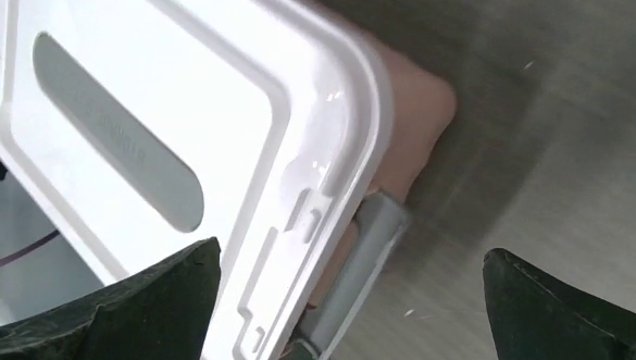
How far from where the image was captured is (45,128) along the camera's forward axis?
12.46 inches

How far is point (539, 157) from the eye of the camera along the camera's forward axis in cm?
27.3

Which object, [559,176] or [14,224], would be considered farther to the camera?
[14,224]

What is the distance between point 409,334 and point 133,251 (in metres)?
0.21

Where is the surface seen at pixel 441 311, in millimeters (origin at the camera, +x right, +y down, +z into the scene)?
(91, 96, 332)

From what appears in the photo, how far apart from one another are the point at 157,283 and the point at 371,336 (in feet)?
0.98

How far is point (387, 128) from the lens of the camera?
177mm

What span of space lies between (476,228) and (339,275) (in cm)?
12.5

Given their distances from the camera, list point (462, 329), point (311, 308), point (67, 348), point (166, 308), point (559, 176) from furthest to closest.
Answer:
point (462, 329) → point (559, 176) → point (311, 308) → point (166, 308) → point (67, 348)

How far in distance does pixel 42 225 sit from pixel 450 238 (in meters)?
0.64

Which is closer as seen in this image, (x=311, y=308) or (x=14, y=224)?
(x=311, y=308)

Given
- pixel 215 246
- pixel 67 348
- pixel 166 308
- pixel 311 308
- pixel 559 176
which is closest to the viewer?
pixel 67 348

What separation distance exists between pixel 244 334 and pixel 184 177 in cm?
8.1

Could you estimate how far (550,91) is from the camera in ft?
0.86

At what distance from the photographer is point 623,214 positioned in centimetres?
24.9

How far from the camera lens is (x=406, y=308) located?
13.83 inches

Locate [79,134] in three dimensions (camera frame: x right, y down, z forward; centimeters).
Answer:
(-13.8, -2.6, 28.8)

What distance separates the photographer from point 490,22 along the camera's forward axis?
0.914 feet

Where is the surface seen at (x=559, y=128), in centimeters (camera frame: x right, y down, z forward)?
(14.1, -3.0, 26.3)

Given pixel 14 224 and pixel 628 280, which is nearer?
pixel 628 280

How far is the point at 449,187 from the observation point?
0.31 metres

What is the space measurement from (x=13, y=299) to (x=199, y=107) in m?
0.84

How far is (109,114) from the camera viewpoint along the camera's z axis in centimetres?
26.4
